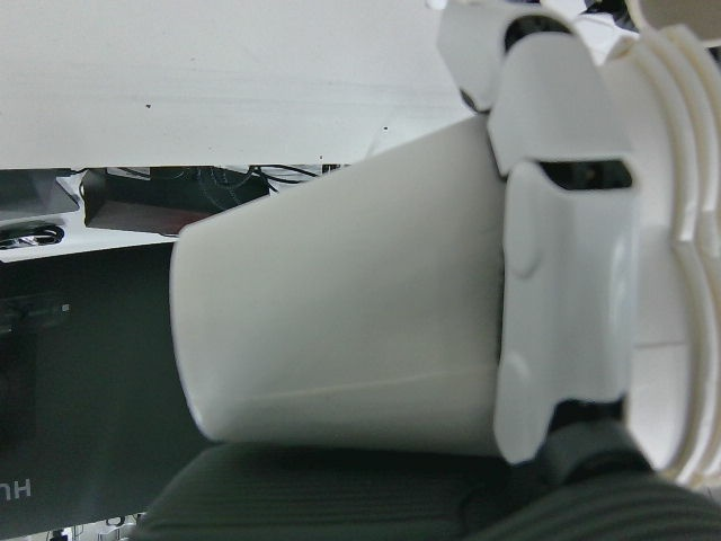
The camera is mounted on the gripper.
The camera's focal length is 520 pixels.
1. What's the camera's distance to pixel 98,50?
37.1 centimetres
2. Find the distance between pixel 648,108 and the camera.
9.0 centimetres
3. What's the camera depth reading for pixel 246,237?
11.2 centimetres
